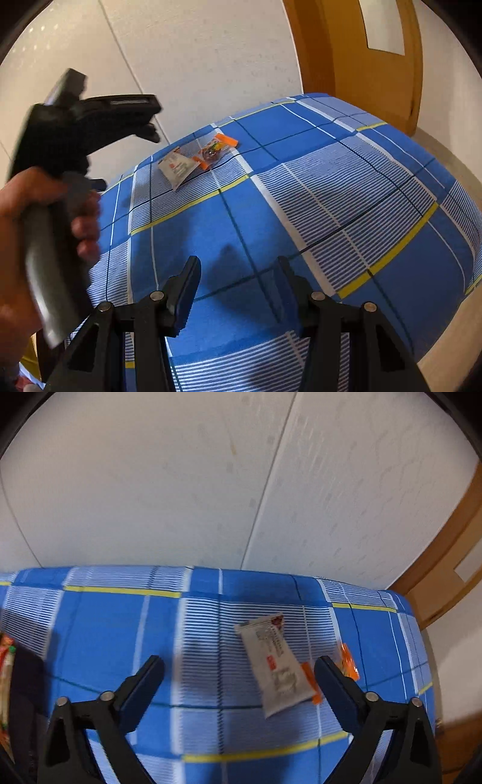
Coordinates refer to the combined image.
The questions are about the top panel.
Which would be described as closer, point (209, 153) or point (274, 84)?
point (209, 153)

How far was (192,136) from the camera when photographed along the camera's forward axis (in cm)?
32.6

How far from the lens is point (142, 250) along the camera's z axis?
0.189 meters

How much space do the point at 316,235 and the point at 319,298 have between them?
0.080 meters

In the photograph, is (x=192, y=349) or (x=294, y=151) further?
(x=294, y=151)

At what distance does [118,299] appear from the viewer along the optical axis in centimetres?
15.4

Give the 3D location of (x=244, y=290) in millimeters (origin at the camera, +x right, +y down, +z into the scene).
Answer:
(6, 61, 134)

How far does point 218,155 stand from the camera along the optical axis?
244 millimetres

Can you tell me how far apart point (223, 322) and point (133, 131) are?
17.6 cm

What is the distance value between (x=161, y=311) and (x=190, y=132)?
0.384 meters

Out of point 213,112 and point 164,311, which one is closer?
point 164,311

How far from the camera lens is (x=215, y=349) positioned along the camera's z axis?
0.109 metres

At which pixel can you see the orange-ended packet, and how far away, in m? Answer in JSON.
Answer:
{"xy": [215, 150], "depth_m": 0.239}

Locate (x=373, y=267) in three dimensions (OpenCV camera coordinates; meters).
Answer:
(0.106, 0.044, 0.111)

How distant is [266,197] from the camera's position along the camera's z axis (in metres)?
0.184

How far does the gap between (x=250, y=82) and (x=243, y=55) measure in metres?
0.069

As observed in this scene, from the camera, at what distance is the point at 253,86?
0.348m

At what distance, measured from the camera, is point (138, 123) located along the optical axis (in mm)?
131
